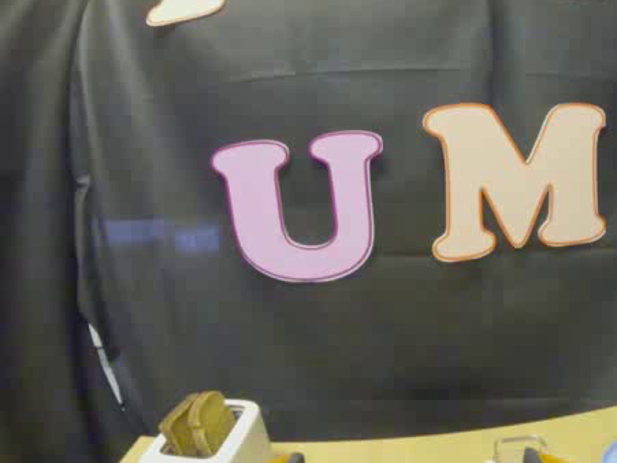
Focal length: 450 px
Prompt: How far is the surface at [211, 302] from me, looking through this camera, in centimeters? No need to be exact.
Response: 85 centimeters

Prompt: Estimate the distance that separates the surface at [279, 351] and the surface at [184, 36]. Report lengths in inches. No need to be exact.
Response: 29 inches

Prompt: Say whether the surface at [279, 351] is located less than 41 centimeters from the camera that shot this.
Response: No

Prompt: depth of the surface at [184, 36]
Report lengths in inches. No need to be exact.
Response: 32 inches

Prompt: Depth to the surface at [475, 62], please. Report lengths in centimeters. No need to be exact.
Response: 72 centimeters

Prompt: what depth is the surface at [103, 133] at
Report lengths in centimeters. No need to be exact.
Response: 86 centimeters

